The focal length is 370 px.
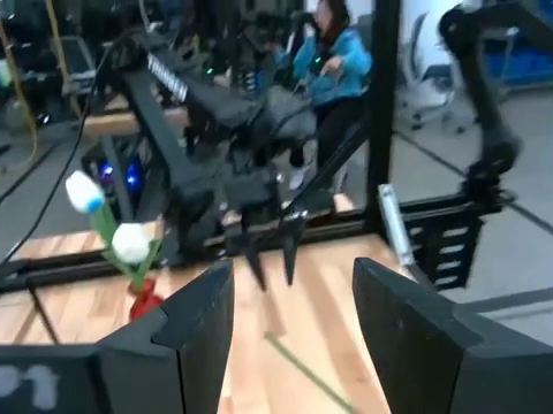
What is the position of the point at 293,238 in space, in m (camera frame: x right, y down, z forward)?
(0.020, 0.040, 0.466)

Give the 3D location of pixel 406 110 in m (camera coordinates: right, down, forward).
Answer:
(1.363, -1.014, 3.989)

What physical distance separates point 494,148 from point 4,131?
194.42 inches

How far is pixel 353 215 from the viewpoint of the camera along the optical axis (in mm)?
792

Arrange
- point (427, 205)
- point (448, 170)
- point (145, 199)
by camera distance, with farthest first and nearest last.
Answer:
point (448, 170) > point (145, 199) > point (427, 205)

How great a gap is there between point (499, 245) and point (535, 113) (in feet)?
9.29

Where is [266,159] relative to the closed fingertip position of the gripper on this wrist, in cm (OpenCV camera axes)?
(-1.9, -7.9, 35.7)

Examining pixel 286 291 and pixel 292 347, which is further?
pixel 286 291

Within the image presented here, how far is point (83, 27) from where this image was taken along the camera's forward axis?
3.84 meters

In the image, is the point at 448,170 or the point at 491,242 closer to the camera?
the point at 491,242

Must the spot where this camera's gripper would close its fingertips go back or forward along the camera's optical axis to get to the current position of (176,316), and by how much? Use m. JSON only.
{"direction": "back", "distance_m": 0.041}

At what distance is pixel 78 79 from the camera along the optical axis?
3748 mm

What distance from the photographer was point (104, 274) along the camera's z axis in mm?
687

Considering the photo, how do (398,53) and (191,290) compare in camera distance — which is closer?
(191,290)

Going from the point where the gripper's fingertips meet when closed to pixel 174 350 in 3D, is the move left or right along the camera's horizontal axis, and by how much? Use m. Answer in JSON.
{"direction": "left", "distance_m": 0.022}

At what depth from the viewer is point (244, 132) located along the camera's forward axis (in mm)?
474

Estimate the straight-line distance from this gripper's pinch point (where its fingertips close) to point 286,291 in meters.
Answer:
0.53

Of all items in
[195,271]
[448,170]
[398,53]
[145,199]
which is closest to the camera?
[398,53]

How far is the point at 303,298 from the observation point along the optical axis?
0.61 meters

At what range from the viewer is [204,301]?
0.07 metres

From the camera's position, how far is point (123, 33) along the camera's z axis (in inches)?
22.73

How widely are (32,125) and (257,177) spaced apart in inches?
180.67

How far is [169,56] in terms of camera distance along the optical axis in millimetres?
559

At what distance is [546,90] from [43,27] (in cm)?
603.4

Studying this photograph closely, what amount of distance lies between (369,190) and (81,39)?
4132mm

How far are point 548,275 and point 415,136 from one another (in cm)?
214.3

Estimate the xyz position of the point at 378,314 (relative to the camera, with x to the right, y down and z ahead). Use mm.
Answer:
(24, 25, 88)
